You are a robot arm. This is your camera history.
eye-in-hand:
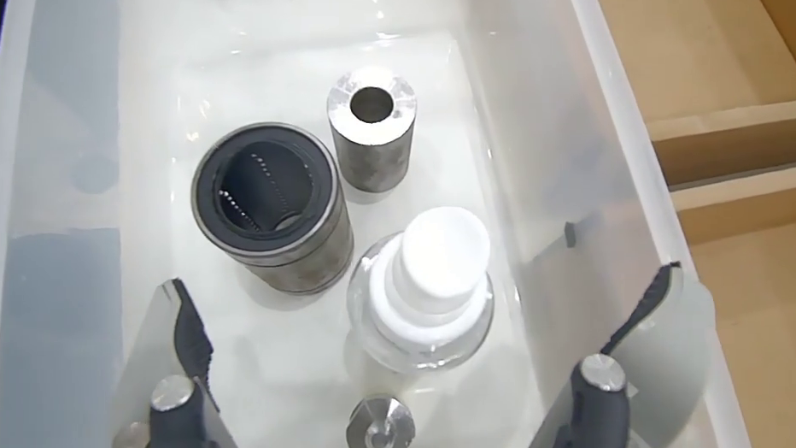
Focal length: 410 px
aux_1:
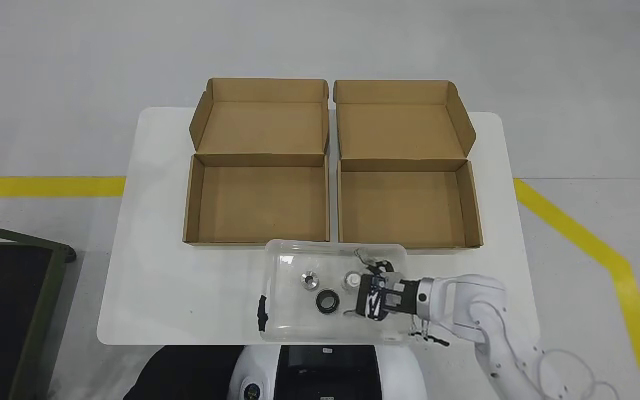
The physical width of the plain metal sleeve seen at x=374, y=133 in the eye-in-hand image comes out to 3.5 centimeters.
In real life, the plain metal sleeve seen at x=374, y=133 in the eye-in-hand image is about 5.8 centimeters long.
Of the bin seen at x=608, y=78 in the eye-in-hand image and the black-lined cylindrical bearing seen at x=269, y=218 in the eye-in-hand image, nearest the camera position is the bin.
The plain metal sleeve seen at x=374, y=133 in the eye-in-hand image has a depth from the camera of 16.9 centimeters.
